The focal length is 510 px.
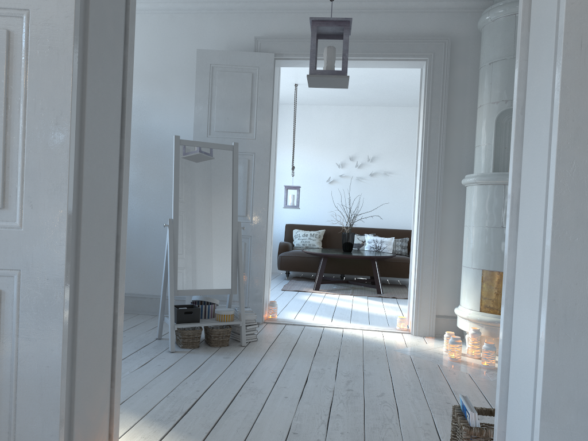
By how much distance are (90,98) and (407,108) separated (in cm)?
729

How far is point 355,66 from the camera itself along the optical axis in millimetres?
4519

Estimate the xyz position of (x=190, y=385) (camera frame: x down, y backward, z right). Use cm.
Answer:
(86, -281, -57)

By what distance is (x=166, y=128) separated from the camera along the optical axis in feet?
15.1

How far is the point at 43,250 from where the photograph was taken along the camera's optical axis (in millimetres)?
1417

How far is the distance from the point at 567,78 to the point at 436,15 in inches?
134

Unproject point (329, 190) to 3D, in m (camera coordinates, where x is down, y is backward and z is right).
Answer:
(-0.64, -8.39, 0.58)

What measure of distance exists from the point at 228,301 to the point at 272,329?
0.54 metres

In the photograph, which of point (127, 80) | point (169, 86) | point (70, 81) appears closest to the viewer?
point (70, 81)

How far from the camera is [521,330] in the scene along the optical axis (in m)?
1.46

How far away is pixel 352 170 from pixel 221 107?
14.0ft

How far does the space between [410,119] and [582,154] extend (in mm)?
7246

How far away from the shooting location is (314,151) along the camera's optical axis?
27.6 feet

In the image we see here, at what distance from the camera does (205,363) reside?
322cm

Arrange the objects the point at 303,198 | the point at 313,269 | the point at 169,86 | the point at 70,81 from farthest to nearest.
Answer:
the point at 303,198, the point at 313,269, the point at 169,86, the point at 70,81

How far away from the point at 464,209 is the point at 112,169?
3.30 metres

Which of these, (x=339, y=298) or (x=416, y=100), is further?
(x=416, y=100)

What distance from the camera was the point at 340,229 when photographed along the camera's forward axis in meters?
8.15

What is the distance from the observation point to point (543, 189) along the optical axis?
4.39 feet

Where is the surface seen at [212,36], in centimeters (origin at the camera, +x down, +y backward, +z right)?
(-172, -453, -72)

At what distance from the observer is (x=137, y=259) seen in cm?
466

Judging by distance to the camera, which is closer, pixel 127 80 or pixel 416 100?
pixel 127 80

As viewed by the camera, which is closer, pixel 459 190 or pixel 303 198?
pixel 459 190
